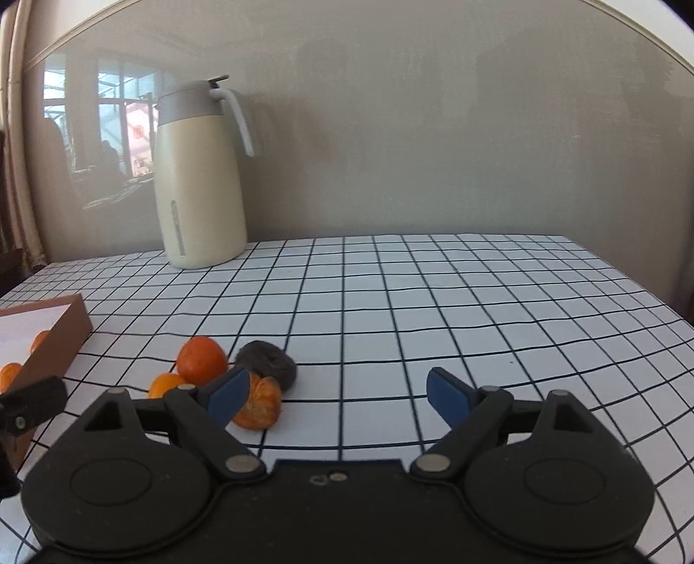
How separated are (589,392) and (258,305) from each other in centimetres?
31.8

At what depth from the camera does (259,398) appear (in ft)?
0.585

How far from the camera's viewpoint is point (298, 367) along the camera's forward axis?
0.242 metres

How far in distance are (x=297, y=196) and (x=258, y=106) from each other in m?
0.173

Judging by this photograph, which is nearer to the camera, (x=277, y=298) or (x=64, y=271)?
(x=277, y=298)

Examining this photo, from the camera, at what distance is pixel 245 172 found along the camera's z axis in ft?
1.655

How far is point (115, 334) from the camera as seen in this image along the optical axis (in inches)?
11.34

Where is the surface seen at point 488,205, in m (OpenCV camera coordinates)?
(0.263, -0.160, 0.518)

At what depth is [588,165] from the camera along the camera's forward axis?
462mm

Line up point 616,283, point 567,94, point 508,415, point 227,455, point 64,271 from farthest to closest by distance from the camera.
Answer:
point 64,271 > point 567,94 > point 616,283 > point 508,415 > point 227,455

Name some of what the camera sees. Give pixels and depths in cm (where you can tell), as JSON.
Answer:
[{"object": "tangerine", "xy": [202, 360], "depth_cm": 20.5}, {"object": "smaller yellow-orange fruit", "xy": [165, 385]}, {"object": "peeled mandarin", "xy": [258, 406], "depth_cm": 17.7}]

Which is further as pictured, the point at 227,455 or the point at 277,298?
the point at 277,298

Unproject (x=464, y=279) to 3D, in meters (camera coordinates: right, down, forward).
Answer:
(0.148, -0.020, 0.367)

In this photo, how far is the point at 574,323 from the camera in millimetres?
263

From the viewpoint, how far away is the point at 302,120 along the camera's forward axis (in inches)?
18.43

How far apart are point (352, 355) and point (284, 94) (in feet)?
1.425

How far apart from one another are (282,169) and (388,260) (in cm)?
24.1

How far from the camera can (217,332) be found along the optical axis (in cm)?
29.0
